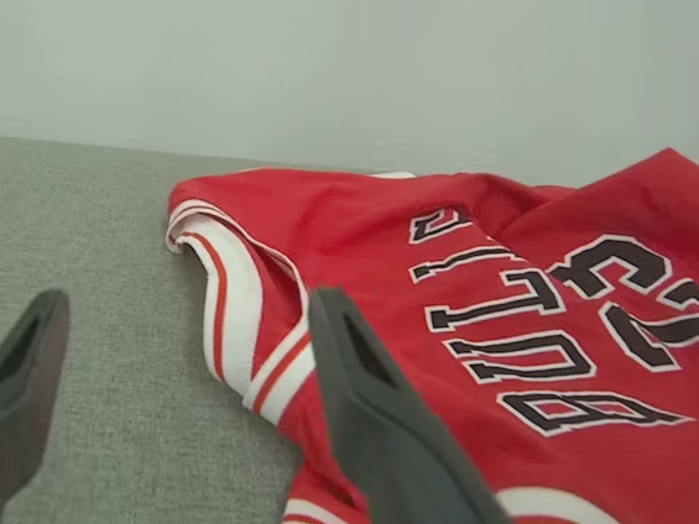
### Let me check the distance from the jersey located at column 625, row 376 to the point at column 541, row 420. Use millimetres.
About 58 millimetres.

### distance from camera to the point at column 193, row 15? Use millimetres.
About 533 millimetres.

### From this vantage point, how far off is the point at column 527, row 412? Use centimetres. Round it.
About 25 centimetres.

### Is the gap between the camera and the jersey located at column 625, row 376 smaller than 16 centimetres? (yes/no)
No.

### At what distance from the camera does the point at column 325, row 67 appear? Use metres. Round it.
About 0.59 metres.

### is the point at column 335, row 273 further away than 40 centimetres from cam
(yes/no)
No.

